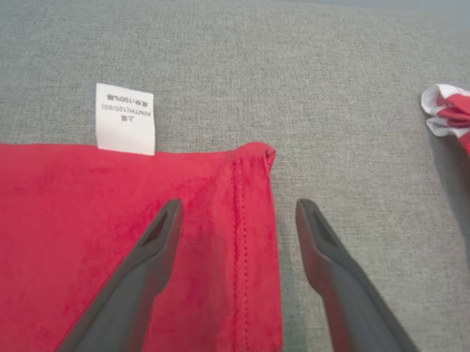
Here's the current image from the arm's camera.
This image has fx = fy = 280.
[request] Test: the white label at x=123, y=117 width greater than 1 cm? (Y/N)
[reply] Y.
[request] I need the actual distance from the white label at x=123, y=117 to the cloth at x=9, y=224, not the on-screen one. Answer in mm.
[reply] 66 mm.
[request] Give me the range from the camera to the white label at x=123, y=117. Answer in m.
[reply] 0.127 m.
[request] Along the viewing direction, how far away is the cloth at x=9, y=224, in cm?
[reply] 11.8 cm.
